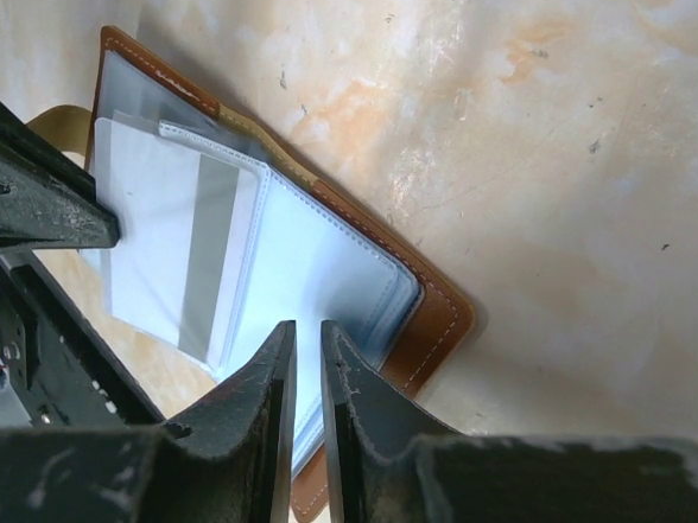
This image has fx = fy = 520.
From this vantage point, how far off is pixel <262, 295>, in centimetres? Digits only.
16.2
Need depth of pixel <429, 378> from the camera. Use centimetres. Digits only.
13.4
Is pixel <524, 215> further back in the scene than pixel <245, 394>?
Yes
What depth does the camera see pixel <463, 313> at, in centimetres? Digits only.
12.6
Is pixel <446, 119> in excess of 8 cm from the lens?
Yes
Say whether pixel <546, 432> is located less than 8.6 cm from the camera that shot this.
No
How far off is pixel <429, 378> from pixel <463, 313>, in centimetres? Digits only.
2.1
